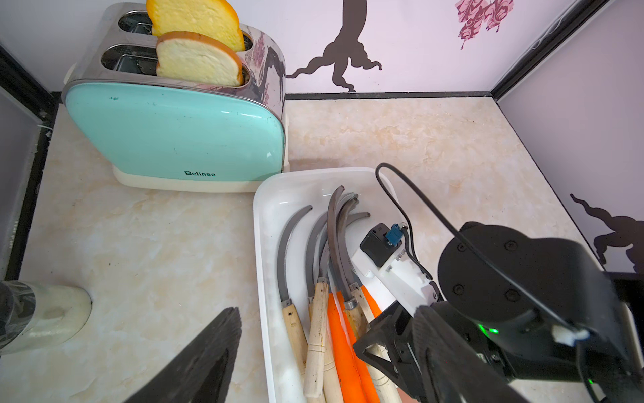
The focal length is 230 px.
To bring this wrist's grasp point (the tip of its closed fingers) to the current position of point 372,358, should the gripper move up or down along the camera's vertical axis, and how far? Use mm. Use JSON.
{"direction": "down", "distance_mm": 125}

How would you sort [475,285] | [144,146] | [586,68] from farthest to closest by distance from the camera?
[586,68], [144,146], [475,285]

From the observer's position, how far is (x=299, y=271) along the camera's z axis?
0.377m

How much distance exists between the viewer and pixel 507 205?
0.561 metres

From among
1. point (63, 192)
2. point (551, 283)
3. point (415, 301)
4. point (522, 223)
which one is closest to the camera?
point (551, 283)

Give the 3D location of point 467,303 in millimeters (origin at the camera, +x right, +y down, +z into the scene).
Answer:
(88, 63, 138)

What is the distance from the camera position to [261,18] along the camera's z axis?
42.4 centimetres

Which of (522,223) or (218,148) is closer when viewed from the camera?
(218,148)

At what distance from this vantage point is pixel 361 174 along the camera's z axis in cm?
42.1

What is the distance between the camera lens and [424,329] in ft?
0.278

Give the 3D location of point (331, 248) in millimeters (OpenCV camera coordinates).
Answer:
(12, 88, 376)

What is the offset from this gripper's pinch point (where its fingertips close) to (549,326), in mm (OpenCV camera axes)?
(114, 13, 18)

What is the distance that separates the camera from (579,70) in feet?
1.974

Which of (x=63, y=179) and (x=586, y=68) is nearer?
(x=63, y=179)

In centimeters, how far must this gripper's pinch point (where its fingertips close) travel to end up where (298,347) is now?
27.4

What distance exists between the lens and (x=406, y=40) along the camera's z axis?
21.55 inches

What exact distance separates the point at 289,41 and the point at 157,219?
40.5cm

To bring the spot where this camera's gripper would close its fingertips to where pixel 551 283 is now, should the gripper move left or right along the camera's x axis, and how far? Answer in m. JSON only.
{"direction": "right", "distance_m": 0.119}

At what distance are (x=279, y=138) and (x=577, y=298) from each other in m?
0.303

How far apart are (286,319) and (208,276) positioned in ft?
0.445

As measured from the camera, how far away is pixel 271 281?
0.353 metres

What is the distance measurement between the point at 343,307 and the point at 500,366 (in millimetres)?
222

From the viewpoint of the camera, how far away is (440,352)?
73 millimetres

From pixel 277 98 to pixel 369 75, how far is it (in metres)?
0.373

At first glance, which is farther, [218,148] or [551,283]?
[218,148]

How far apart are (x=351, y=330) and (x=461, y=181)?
1.403ft

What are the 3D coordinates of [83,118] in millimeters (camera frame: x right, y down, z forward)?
(-263, -75, 246)
